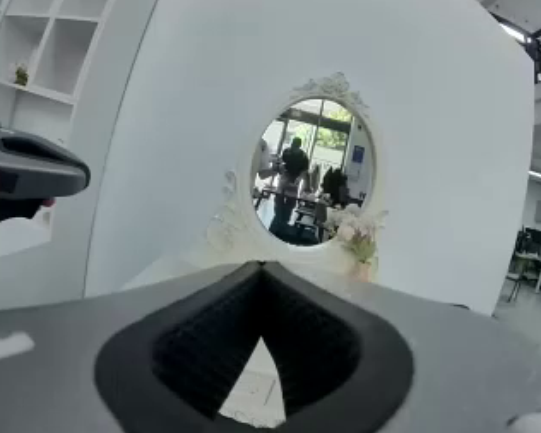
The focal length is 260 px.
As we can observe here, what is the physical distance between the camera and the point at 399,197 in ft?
3.080

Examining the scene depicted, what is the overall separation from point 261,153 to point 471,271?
105.9 centimetres

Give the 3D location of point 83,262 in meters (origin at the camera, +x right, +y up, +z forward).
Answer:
(-0.829, -0.250, 1.044)

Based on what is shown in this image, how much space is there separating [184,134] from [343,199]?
26.23 inches

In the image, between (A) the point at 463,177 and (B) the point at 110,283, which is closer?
(A) the point at 463,177

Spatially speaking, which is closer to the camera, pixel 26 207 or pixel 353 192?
pixel 26 207

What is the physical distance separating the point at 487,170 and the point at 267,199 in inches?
37.35

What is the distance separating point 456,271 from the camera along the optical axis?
1023 mm

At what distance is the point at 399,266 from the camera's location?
999mm

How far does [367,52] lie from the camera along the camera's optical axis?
0.823 metres

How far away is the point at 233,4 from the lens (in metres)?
0.797

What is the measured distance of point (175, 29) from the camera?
83.6 cm

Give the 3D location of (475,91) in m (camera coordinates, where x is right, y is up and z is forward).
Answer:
(0.894, 0.475, 0.855)

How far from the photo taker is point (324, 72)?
0.845 m

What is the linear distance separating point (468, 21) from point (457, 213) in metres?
0.875

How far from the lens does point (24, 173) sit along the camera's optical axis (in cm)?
15.8

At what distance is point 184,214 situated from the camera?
987mm

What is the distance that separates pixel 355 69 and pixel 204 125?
0.620 m

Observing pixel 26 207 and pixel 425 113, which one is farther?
pixel 425 113

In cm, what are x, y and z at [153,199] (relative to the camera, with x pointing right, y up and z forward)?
(-46.6, 5.3, 98.6)

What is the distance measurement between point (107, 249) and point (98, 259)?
3.00 inches
